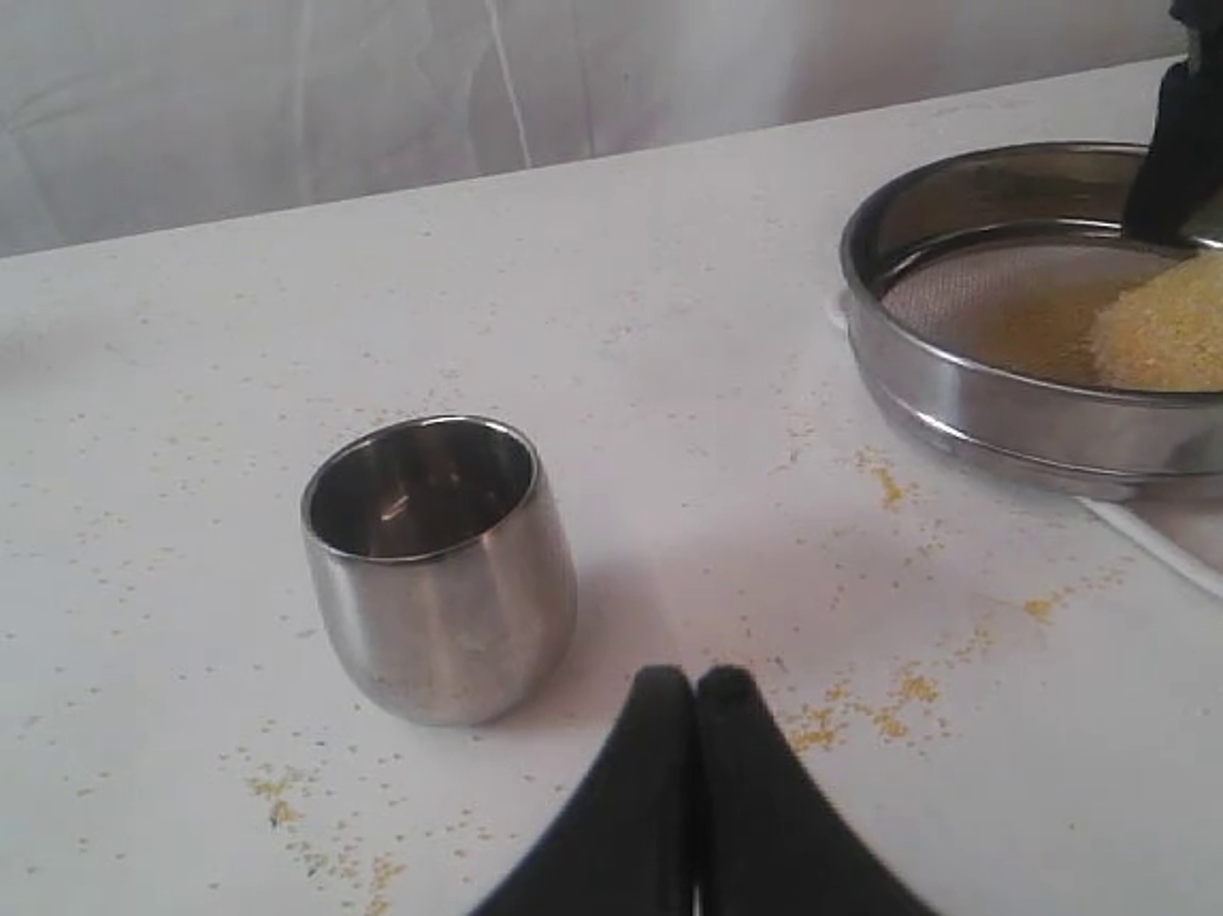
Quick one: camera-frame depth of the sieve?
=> 34.8 centimeters
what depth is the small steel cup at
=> 26.4 centimeters
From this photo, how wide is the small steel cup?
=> 6.9 centimeters
